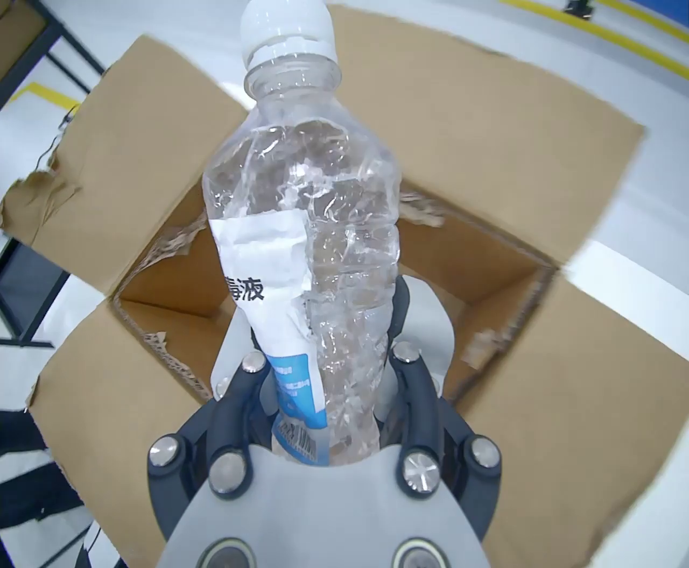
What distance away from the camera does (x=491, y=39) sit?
113.5 centimetres

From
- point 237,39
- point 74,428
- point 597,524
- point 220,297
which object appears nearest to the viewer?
point 597,524

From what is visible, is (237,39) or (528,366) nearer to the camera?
(528,366)

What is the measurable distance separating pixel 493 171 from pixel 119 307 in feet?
1.110

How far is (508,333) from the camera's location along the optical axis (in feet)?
0.582

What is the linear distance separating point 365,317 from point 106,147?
0.991 feet

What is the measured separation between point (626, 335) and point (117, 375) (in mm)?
382

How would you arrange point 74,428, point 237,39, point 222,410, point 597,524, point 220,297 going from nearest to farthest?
1. point 222,410
2. point 597,524
3. point 74,428
4. point 220,297
5. point 237,39

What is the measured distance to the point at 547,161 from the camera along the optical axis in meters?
0.173

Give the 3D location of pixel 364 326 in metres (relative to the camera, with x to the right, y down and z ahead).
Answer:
(0.009, 0.013, 0.087)

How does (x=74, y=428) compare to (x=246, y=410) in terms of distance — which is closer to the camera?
(x=246, y=410)

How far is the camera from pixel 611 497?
0.146m

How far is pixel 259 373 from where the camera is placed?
85 mm

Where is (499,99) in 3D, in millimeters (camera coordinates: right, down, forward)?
(122, -145, 184)

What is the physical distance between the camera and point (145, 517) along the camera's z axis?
0.602 ft

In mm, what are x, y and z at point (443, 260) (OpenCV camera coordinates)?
(110, -30, 272)

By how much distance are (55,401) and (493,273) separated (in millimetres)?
401

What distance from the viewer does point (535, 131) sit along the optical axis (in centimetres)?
17.6

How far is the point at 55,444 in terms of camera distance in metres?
0.203

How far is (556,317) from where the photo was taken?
0.171 metres

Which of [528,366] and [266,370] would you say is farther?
[528,366]

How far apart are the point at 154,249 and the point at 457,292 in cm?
33.5

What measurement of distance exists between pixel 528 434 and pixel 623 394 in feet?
0.227
